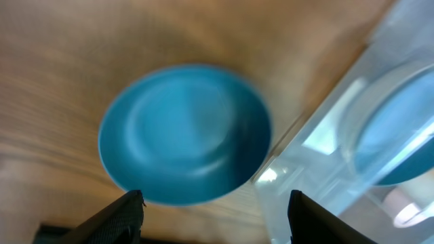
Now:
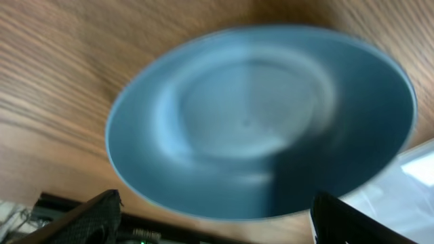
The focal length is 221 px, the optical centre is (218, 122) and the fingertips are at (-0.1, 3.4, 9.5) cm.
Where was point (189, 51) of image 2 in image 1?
[139, 87]
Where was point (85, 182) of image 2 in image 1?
[81, 204]
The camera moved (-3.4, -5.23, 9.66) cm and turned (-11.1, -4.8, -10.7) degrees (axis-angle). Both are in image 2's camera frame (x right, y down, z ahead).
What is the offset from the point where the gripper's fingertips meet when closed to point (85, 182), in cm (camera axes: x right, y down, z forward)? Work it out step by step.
In image 1: (81, 204)
Lens distortion: small
With the camera's turn undone = (81, 204) rotated by (11.1, 4.8, 10.7) degrees = (102, 133)
Disparity in y = 133 − 182 = -49 px
Pixels from centre = 133 − 122 = 11 px
Depth = (focal length × move down − pixels from centre × move ahead) / disparity = (221 × (-5.23) − 11 × 9.66) / (-49) = (-1155.83 − 106.26) / (-49) = -1262.09 / (-49) = 25.8 cm
Right of the camera ≈ -15.7 cm
Down from the camera ≈ 7.1 cm
From the fingertips = (right, down, depth) − fingertips = (-15.7, 7.1, 25.8) − (-0.1, 3.4, 9.5) = (-15.6, 3.7, 16.3) cm
Is that point where the fingertips would close? no
